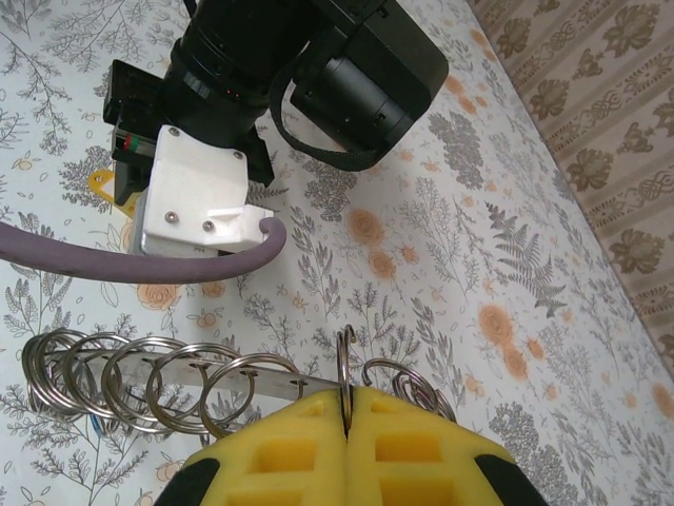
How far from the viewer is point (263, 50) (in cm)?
20.7

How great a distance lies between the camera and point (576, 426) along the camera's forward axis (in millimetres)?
420

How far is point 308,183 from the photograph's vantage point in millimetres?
401

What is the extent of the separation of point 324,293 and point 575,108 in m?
0.551

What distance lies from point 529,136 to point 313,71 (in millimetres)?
543

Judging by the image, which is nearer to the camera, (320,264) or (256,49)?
(256,49)

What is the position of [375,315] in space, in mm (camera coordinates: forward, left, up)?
(370, -32, -56)

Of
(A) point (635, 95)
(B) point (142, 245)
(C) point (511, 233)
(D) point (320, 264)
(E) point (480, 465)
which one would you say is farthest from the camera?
(A) point (635, 95)

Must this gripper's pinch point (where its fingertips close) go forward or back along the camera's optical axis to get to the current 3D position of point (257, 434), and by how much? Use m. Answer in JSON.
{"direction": "back", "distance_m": 0.022}

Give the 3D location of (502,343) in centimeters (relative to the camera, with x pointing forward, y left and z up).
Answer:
(42.5, -16.9, -9.4)

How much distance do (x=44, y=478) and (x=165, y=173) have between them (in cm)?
18.3

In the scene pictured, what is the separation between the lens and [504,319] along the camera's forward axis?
44.0 cm

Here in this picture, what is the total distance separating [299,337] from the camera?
12.97 inches

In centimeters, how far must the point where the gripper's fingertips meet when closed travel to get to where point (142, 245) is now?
15.5

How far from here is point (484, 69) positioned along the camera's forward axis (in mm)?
670

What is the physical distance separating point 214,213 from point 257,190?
0.525ft

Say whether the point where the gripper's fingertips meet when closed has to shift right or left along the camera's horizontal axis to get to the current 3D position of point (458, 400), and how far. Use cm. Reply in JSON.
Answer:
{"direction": "right", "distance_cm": 10.6}

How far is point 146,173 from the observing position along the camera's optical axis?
0.819 feet

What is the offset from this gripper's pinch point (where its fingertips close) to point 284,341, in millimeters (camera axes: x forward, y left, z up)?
(230, 45, -34)

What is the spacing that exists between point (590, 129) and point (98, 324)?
69.7 centimetres

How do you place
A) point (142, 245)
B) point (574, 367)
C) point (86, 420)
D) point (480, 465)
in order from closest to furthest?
point (480, 465), point (142, 245), point (86, 420), point (574, 367)

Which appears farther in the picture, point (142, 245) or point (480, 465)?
point (142, 245)

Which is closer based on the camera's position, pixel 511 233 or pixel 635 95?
pixel 511 233

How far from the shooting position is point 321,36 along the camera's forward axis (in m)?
0.198

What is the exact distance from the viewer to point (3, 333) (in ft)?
0.809

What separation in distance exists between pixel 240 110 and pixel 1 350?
202 mm

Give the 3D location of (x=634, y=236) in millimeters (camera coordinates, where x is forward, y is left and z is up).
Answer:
(589, -426, 23)
